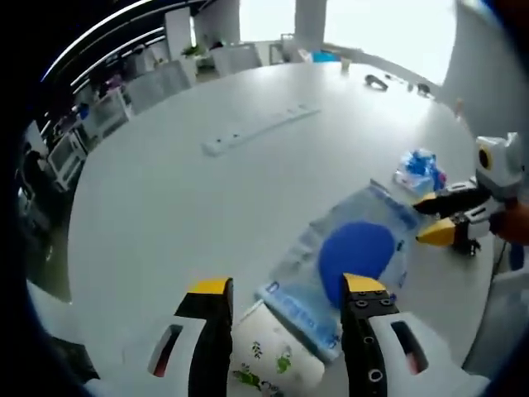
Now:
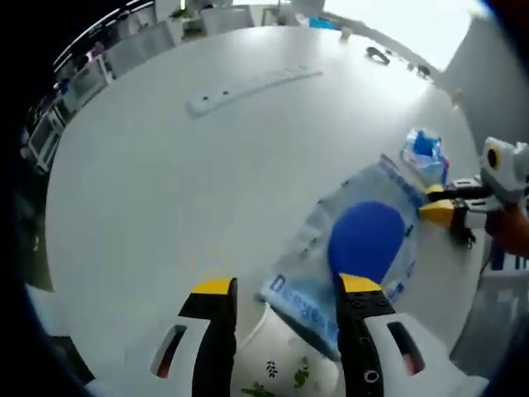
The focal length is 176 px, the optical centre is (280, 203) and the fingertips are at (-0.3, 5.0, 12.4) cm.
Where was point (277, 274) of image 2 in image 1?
[273, 280]
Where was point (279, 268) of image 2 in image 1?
[274, 276]
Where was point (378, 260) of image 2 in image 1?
[368, 271]
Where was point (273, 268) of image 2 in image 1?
[268, 275]
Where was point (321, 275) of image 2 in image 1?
[312, 283]
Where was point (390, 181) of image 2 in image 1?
[378, 202]
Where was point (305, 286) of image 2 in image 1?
[296, 292]
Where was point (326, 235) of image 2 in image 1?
[317, 251]
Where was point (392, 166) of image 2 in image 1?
[381, 189]
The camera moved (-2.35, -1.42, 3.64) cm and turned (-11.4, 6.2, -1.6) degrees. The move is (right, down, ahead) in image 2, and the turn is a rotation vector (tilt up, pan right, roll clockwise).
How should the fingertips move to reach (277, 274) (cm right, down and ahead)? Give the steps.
In image 1: (273, 280)
Lens distortion: small
With the camera's turn undone = (273, 280) rotated by (11.4, -6.2, 1.6) degrees = (253, 241)
Shift in y = 241 - 274 = -33 px
Pixels from centre = 241 - 203 = 38 px
Depth = (focal length · move down - pixels from centre · move ahead) / shift = (176 · (-1.42) - 38 · 3.64) / (-33) = (-249.92 - 138.32) / (-33) = -388.24 / (-33) = 11.8 cm
Right of the camera ≈ -0.2 cm
Down from the camera ≈ 5.0 cm
From the fingertips = (right, down, depth) - fingertips = (-0.2, 5.0, 11.8) - (-0.3, 5.0, 12.4) = (0.1, 0.0, -0.6) cm
Between the fingers? yes
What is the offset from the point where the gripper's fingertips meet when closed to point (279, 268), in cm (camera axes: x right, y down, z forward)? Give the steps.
In image 1: (274, 276)
Lens distortion: small
With the camera's turn undone = (274, 276) rotated by (11.4, -6.2, 1.6) degrees = (254, 238)
Shift in y = 238 - 268 = -30 px
Pixels from centre = 238 - 203 = 35 px
Depth = (focal length · move down - pixels from centre · move ahead) / shift = (176 · (-1.42) - 35 · 3.64) / (-30) = (-249.92 - 127.4) / (-30) = -377.32 / (-30) = 12.6 cm
Right of the camera = (x - centre x) · depth / focal length = (279 - 280) · 12.6 / 176 = -0.1 cm
Down from the camera = (y - centre y) · depth / focal length = (268 - 203) · 12.6 / 176 = 4.7 cm
From the fingertips = (right, down, depth) - fingertips = (-0.1, 4.7, 12.6) - (-0.3, 5.0, 12.4) = (0.2, -0.3, 0.2) cm
Between the fingers? yes
